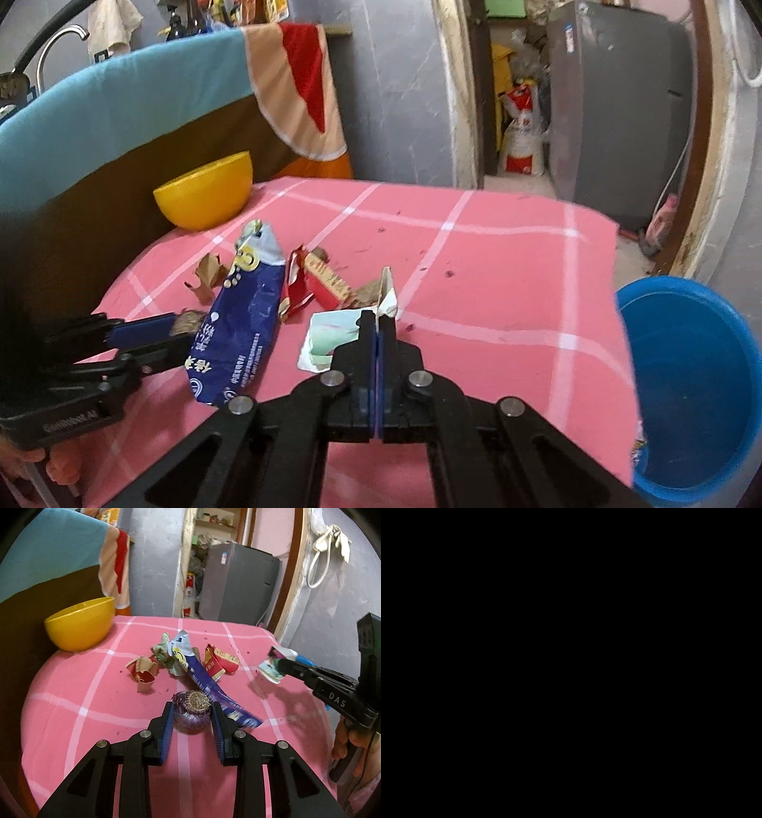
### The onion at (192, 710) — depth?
12.0 cm.

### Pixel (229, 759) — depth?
6.7 cm.

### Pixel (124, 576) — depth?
39.3 cm.

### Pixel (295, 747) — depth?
11.9 cm.

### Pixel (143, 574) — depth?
52.9 cm.

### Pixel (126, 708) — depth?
13.7 cm.

